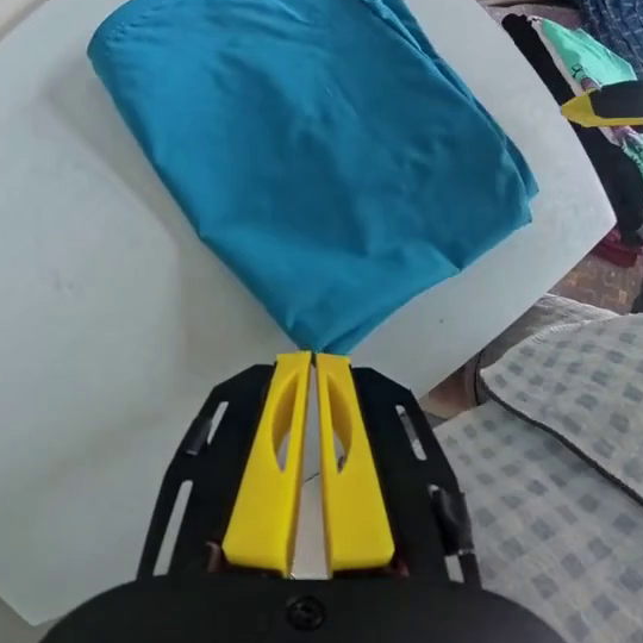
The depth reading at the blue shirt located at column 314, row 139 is 24.2 centimeters.
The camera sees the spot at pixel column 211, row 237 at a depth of 24.4 centimeters.
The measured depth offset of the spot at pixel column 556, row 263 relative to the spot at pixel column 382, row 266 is 4.0 centimeters.
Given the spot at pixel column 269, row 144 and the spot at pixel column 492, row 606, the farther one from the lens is the spot at pixel column 269, row 144.
